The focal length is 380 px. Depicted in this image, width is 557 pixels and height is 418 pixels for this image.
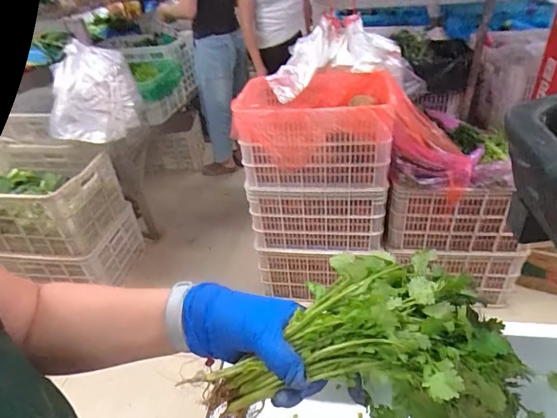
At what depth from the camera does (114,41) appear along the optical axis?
7.899ft

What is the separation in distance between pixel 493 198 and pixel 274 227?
0.770 m

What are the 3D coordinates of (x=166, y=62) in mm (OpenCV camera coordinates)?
(-623, -811, 2088)

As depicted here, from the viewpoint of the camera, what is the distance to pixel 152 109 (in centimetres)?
197.5

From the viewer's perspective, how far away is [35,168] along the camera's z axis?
1690 millimetres

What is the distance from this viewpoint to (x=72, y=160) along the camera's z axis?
167.1 centimetres

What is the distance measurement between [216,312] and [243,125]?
3.023 ft

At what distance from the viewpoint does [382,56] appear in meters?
1.446

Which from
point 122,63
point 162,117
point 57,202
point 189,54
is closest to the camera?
point 57,202

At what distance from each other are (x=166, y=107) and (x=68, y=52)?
672 mm

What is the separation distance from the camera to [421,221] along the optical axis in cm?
136.2

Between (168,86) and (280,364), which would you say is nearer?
(280,364)

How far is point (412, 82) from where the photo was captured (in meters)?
1.348

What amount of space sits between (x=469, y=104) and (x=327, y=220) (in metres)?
0.772

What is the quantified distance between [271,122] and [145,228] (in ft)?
3.837

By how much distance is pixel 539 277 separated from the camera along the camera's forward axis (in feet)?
5.150

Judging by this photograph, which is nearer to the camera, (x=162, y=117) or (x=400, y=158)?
(x=400, y=158)

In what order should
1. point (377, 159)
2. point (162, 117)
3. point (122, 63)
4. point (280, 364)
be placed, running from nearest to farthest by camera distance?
point (280, 364) → point (377, 159) → point (122, 63) → point (162, 117)

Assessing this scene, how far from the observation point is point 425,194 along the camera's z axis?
129.7cm

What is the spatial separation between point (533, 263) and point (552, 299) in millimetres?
148

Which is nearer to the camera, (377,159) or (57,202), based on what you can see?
(377,159)

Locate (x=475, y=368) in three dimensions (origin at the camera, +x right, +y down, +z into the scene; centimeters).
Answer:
(14.6, 11.8, 28.0)

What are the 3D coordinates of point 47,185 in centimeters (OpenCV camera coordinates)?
(-96.1, -9.9, 157.0)
